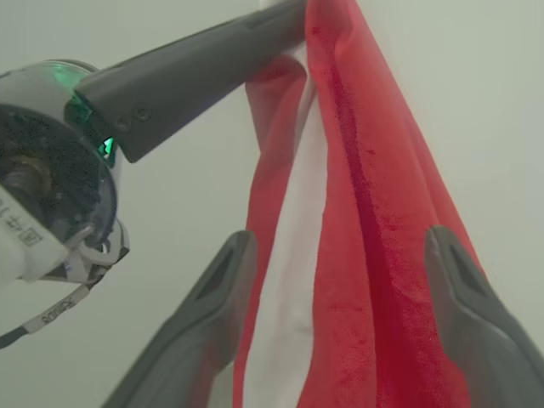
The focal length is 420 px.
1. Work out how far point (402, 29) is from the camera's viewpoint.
0.637 meters
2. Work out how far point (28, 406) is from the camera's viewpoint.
0.710 meters
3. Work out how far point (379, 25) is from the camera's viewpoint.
0.669 meters
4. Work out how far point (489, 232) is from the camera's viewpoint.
0.608 meters
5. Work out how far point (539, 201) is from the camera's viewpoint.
0.532 meters
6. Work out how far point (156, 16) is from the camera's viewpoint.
0.722 meters
